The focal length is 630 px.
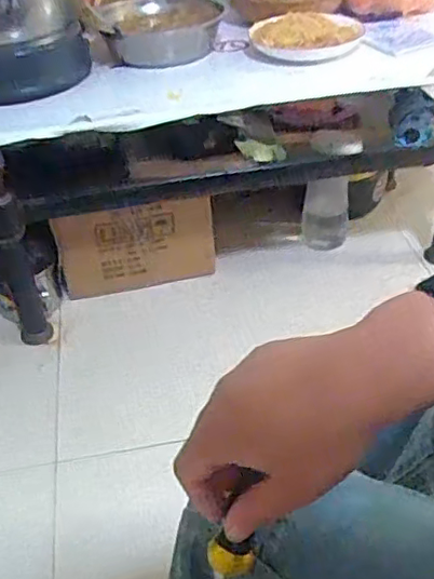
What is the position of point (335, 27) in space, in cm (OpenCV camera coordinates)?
(21.3, -47.1, 116.8)

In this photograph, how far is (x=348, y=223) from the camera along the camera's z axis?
146.4cm

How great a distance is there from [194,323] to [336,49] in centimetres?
57.5

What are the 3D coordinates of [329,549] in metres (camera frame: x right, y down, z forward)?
(0.065, 0.149, 0.356)

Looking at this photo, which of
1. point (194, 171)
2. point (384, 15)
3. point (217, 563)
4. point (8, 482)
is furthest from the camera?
point (384, 15)

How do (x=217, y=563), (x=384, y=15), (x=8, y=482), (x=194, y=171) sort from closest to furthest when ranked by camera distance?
(x=217, y=563) → (x=8, y=482) → (x=194, y=171) → (x=384, y=15)

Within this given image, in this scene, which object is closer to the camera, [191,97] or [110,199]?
[191,97]

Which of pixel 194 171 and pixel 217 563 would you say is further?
pixel 194 171

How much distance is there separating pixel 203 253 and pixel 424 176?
0.59 m

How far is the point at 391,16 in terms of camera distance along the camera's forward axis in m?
1.24

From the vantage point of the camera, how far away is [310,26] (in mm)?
1137

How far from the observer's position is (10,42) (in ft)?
3.20

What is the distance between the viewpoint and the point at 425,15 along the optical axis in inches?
48.99

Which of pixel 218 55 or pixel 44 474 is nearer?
pixel 44 474

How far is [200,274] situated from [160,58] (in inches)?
18.28

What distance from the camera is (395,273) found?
1352 mm

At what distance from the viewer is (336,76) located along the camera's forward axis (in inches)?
43.64

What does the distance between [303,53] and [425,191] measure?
60.0 cm

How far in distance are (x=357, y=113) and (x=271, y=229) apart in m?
0.32

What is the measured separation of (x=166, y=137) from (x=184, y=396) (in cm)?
48.5

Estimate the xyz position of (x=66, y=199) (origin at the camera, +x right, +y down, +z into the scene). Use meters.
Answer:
(-0.257, -0.153, 1.089)

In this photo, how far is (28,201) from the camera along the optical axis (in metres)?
1.07

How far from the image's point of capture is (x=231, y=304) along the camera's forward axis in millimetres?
1324
